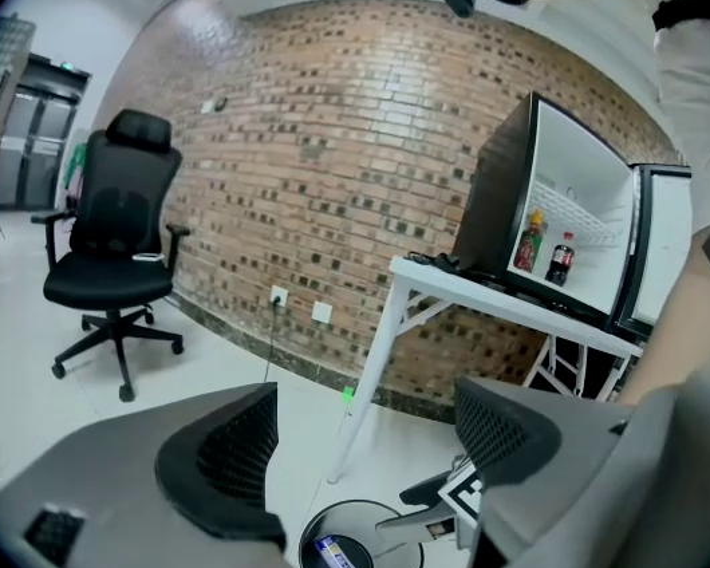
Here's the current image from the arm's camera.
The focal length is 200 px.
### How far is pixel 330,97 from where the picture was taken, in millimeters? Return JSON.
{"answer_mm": 797}

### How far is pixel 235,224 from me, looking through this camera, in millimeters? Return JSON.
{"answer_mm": 1018}

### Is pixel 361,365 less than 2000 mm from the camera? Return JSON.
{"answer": true}

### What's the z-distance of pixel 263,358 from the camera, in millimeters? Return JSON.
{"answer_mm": 1088}

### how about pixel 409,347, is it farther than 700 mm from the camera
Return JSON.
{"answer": true}

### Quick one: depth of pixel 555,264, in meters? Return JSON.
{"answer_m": 0.398}

